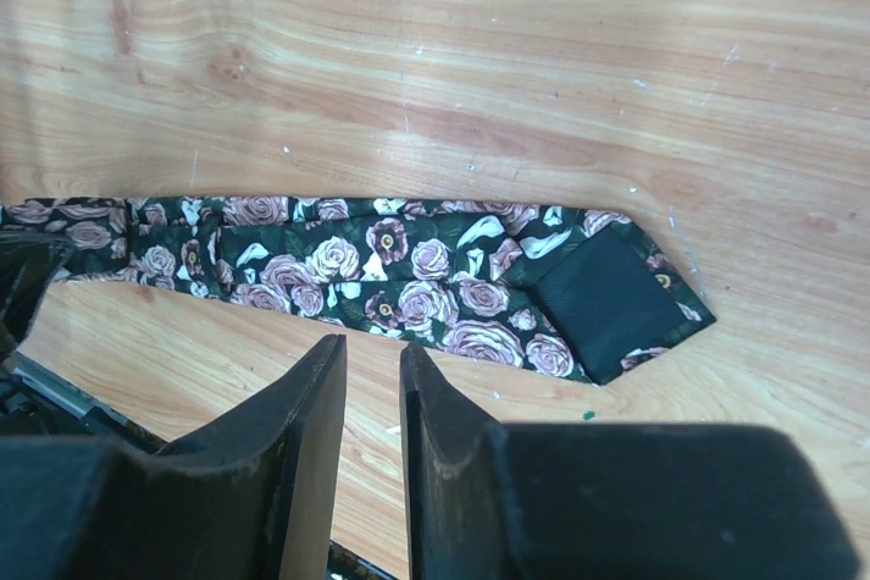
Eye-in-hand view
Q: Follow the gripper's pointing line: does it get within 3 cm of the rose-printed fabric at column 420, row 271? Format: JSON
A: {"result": false}
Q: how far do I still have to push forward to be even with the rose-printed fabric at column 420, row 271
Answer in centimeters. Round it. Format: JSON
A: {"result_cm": 9}
